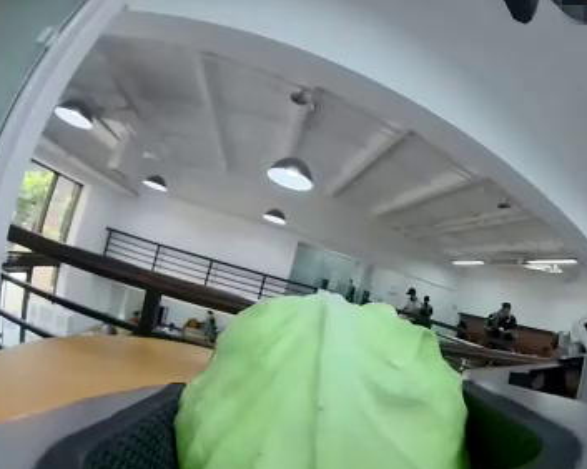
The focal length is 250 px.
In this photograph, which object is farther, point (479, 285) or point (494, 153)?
point (479, 285)

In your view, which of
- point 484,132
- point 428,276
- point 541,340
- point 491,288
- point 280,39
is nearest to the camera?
point 280,39

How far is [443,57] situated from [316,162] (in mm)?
4253

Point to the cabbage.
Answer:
[320,436]

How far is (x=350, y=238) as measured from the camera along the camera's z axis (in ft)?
22.33

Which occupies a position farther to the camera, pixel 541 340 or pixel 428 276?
pixel 428 276

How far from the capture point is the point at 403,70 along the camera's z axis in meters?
1.17

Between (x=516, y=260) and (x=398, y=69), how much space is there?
604.4 centimetres

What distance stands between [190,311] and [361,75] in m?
6.62

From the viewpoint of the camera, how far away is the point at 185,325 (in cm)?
620.5

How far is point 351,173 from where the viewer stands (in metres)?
5.14

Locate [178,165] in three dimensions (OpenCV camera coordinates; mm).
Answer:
(-2992, -1822, 6328)

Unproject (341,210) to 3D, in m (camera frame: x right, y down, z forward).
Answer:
(1.322, -0.682, 6.856)

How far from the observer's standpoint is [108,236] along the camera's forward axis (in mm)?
5888

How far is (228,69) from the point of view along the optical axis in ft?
10.60

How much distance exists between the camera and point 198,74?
123.45 inches

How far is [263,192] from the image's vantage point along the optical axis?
6.63 m

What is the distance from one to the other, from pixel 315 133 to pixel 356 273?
400.5 centimetres
